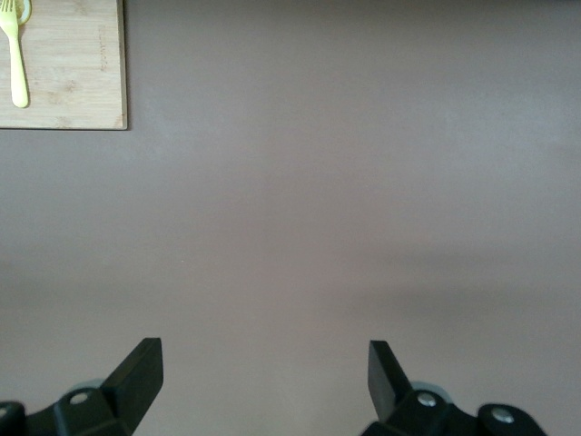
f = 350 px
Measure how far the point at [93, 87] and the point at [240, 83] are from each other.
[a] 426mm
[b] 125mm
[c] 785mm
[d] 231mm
d
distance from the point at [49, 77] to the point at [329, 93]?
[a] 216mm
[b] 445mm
b
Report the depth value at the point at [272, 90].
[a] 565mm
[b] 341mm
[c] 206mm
a
